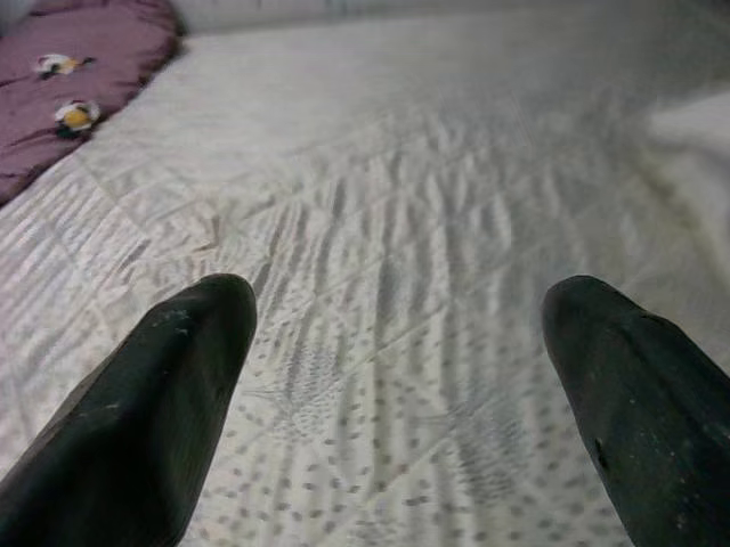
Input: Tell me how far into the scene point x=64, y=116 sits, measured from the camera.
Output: 866mm from the camera.
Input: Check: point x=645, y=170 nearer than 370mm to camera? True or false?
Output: False
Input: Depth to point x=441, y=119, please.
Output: I'd estimate 746mm.
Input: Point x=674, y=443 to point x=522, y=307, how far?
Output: Approximately 410mm.
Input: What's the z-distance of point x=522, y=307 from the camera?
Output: It's 456mm away.
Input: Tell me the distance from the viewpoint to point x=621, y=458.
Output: Around 74mm.
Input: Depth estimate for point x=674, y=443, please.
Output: Roughly 62mm from the viewpoint.
